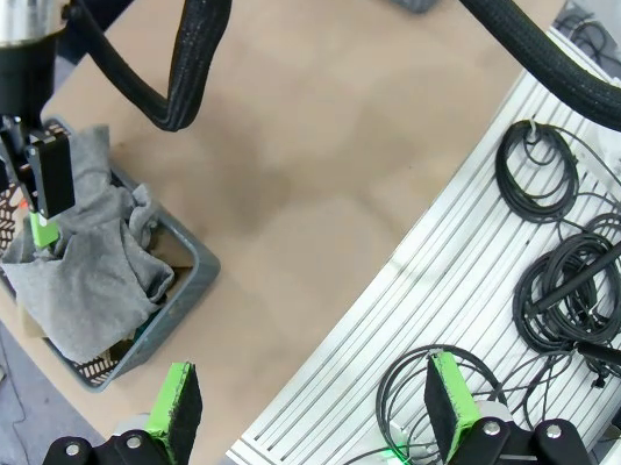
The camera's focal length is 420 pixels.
farther item, the grey garment located at x=83, y=271 vs the spot at pixel x=201, y=309 = the spot at pixel x=201, y=309
Distance (the spot at pixel x=204, y=255, the grey garment located at x=83, y=271) = 14.2 cm
front-most of the spot at pixel x=204, y=255, the spot at pixel x=31, y=258 = the spot at pixel x=31, y=258
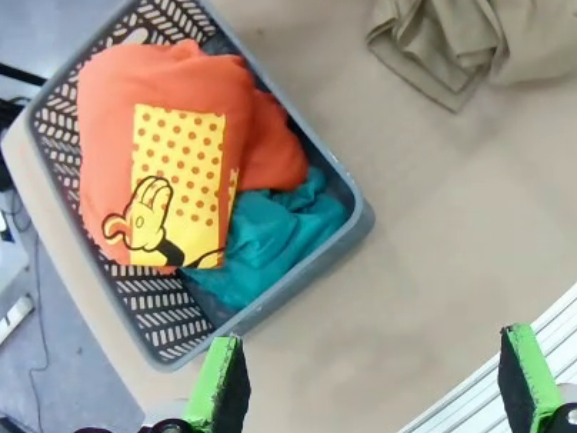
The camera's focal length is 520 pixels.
farther item, the teal garment located at x=276, y=247 vs the spot at pixel x=34, y=32 = the spot at pixel x=34, y=32
Distance (the teal garment located at x=276, y=247, the spot at pixel x=372, y=12) = 26.0 cm
front-most of the spot at pixel x=372, y=12, the spot at pixel x=482, y=49 = the spot at pixel x=482, y=49
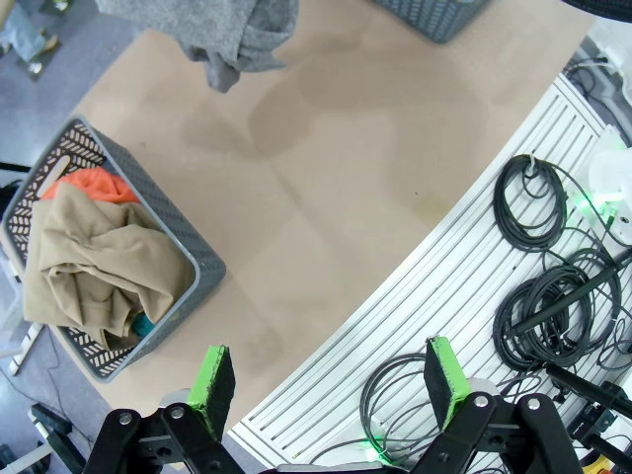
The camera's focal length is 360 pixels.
farther item, the tan khaki garment located at x=93, y=268 vs the grey garment located at x=222, y=36 = the tan khaki garment
Distance (the tan khaki garment located at x=93, y=268, the spot at pixel x=216, y=168) = 23.5 cm
front-most of the orange garment located at x=89, y=183, the spot at pixel x=347, y=417 = the orange garment located at x=89, y=183
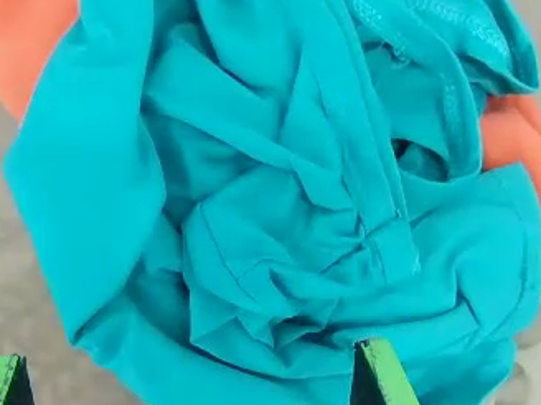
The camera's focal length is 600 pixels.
farther item, the spot at pixel x=292, y=328 vs the spot at pixel x=23, y=349 = the spot at pixel x=23, y=349
Distance (the teal garment located at x=287, y=190, the spot at pixel x=208, y=71) = 4.5 cm
